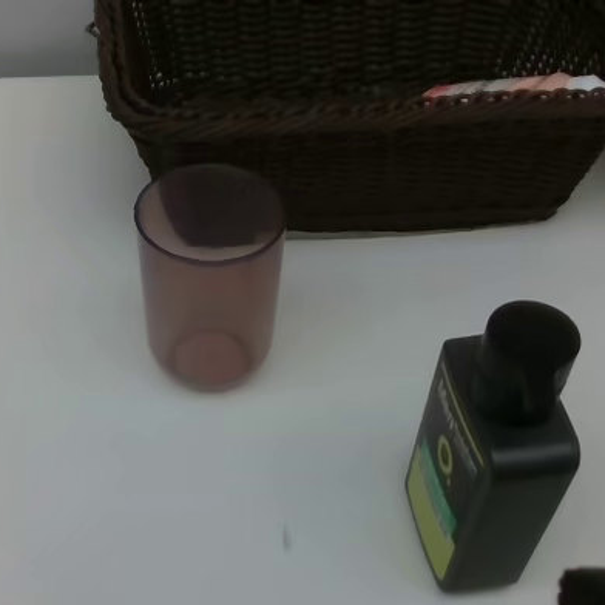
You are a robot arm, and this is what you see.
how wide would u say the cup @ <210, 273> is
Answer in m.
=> 0.063 m
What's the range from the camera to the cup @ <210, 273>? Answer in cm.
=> 40.3 cm
